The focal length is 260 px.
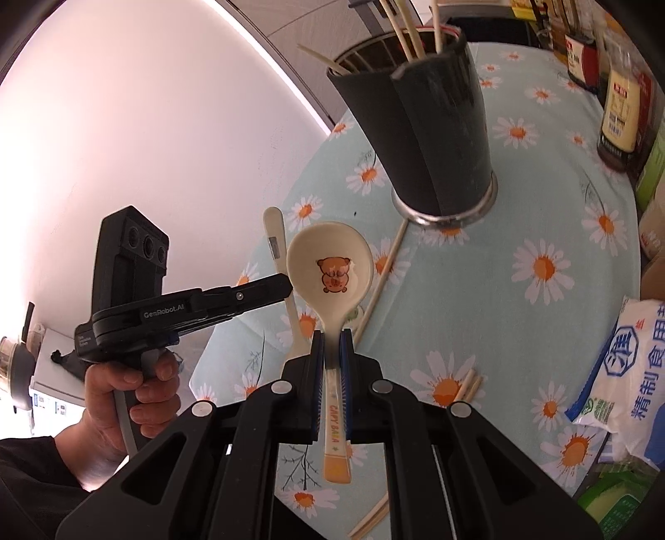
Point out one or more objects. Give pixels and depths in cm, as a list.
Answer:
- bear-print soup spoon (330, 266): 12.1 cm
- black utensil holder (428, 137): 14.5 cm

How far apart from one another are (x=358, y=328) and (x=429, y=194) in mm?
137

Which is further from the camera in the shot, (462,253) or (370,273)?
(462,253)

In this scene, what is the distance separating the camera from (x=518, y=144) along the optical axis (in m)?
0.211

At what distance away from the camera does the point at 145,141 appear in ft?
2.921

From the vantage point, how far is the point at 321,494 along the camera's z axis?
0.582ft

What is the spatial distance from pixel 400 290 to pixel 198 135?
1.390 meters

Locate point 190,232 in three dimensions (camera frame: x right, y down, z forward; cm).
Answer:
(-78.1, -24.1, 126.2)

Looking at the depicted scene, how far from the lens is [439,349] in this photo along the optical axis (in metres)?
0.190

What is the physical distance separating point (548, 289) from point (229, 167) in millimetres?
1518

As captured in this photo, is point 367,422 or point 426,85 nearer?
point 367,422

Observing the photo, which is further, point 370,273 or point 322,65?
point 322,65

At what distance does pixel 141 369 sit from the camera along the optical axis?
147mm

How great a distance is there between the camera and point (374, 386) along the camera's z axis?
77 mm

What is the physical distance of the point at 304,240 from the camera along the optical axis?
0.118 metres

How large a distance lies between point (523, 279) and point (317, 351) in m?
0.185

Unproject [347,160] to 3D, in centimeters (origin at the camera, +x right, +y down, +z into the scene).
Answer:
(2.5, -16.8, 34.6)

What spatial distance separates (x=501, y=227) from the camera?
7.77 inches
